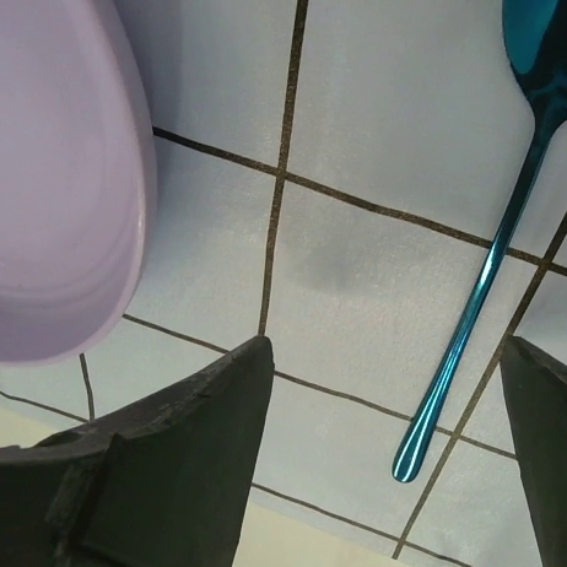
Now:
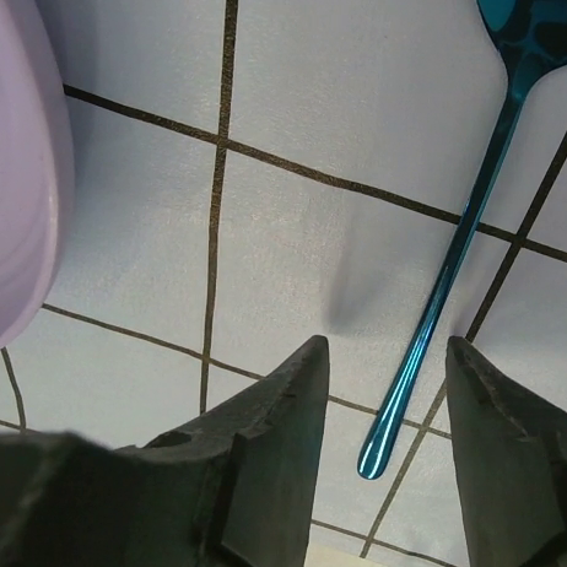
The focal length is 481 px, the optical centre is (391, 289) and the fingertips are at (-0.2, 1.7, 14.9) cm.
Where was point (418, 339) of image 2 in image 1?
[451, 352]
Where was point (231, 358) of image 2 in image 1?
[280, 365]
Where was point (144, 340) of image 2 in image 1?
[202, 346]
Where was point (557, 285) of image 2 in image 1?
out of view
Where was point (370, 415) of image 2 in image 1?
[405, 421]
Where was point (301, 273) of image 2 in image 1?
[346, 289]
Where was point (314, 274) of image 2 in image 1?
[358, 290]
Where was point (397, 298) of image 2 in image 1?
[432, 314]
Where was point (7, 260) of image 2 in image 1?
[94, 274]
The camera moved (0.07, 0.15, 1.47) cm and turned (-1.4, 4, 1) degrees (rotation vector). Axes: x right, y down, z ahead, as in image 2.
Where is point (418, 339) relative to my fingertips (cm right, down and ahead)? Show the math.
Same point in image 1: (451, 352)
Lens distortion: small
With the camera's turn undone = (451, 352) rotated by (1.4, -4, -1) degrees = (418, 339)
Shift in x = 418 - 418 = 0 px, too small to triangulate
Estimated depth ≈ 15.0 cm
Right of the camera = (x - centre x) * depth / focal length = (418 - 391) * 15.0 / 481 = 0.8 cm
Down from the camera = (y - centre y) * depth / focal length = (339 - 289) * 15.0 / 481 = 1.6 cm
From the fingertips = (right, down, depth) - fingertips = (0.8, 1.6, 15.0) - (-0.2, 1.7, 14.9) = (1.0, -0.1, 0.1) cm
If I closed now, would that point be between the fingertips? yes
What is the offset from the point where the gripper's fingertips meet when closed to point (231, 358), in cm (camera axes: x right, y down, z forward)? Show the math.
Same point in image 1: (280, 365)
Lens distortion: small
With the camera's turn undone = (280, 365) rotated by (1.4, -4, -1) degrees = (246, 357)
Shift in x = 246 - 231 = 15 px
Pixels from centre = 246 - 391 = -145 px
Depth = (focal length * move right - pixels from centre * move ahead) / shift = (481 * 0.07 - (-145) * 1.47) / 15 = (33.67 - (-213.15)) / 15 = 246.82 / 15 = 16.5 cm
Right of the camera = (x - centre x) * depth / focal length = (231 - 391) * 16.5 / 481 = -5.5 cm
Down from the camera = (y - centre y) * depth / focal length = (358 - 289) * 16.5 / 481 = 2.4 cm
From the fingertips = (right, down, depth) - fingertips = (-5.5, 2.4, 16.5) - (-0.2, 1.7, 14.9) = (-5.3, 0.7, 1.6) cm
If I closed now, would that point be between the fingertips? no
